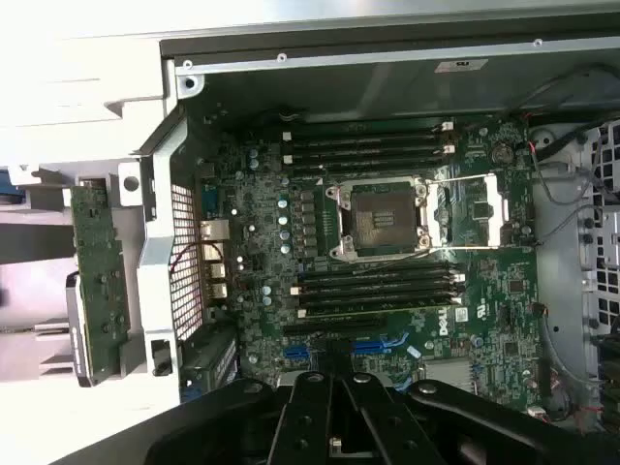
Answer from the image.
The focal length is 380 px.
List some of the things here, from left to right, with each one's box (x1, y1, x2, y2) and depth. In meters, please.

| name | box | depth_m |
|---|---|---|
| green circuit board | [70, 186, 130, 385] | 0.309 |
| green circuit board | [202, 116, 540, 410] | 0.348 |

